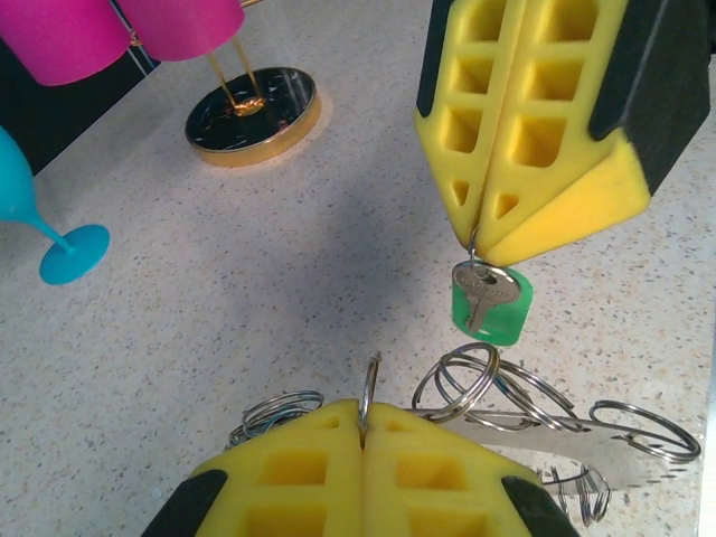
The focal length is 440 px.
Work out how the tool tip must move in its own frame to touch the green key at pixel (490, 302). Tell me briefly.
The move is 35 mm to the right, 9 mm up and 37 mm forward.
